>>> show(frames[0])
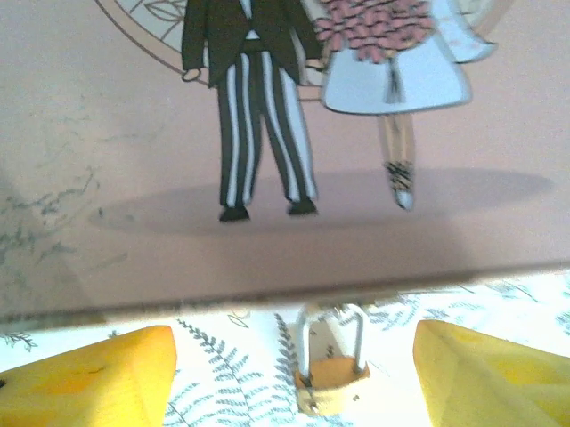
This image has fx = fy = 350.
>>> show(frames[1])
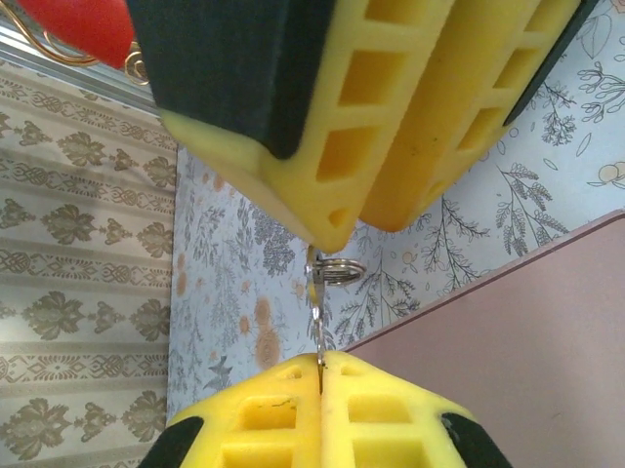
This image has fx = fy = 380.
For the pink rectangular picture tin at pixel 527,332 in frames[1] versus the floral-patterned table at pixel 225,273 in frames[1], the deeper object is the floral-patterned table.
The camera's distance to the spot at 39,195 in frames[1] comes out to 22.5in.
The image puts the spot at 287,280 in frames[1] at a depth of 15.6in.
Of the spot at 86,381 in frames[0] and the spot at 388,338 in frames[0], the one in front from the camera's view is the spot at 86,381 in frames[0].
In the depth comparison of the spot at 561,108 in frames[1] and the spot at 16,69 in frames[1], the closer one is the spot at 561,108 in frames[1].
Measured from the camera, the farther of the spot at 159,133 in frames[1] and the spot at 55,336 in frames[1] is the spot at 159,133 in frames[1].
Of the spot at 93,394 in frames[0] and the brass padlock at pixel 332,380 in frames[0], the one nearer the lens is the spot at 93,394 in frames[0].
